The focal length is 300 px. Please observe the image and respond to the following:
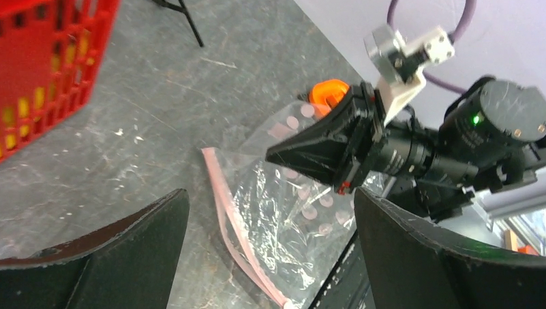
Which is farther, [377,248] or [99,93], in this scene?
[99,93]

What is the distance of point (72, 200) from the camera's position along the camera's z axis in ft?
1.070

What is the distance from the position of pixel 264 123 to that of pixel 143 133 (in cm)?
20.5

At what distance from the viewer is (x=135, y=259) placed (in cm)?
9.1

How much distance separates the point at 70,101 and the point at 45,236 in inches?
5.87

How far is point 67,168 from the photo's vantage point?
1.110 ft

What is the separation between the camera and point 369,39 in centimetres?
25.0

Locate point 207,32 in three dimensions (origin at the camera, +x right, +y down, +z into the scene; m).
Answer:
(-0.125, -0.232, 0.561)

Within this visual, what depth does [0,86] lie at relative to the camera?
8.46 inches

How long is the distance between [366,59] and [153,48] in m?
0.542

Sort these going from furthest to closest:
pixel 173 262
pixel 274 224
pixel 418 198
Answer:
pixel 418 198, pixel 274 224, pixel 173 262

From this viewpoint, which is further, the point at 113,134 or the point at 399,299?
the point at 113,134

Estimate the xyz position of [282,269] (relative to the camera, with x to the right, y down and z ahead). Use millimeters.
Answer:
(14, 163, 416)

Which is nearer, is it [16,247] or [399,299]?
[399,299]

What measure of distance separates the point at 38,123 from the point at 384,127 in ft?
1.164

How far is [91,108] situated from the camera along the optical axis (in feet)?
1.261

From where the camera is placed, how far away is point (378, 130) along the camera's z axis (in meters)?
0.250

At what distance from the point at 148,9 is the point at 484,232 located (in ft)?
2.963

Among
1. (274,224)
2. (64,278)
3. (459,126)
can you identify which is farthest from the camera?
(274,224)

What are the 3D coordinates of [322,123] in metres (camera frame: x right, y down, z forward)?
(0.051, -0.032, 0.302)

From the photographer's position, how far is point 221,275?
37.0 cm

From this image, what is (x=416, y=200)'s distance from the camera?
539mm

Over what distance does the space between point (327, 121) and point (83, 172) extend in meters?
0.287
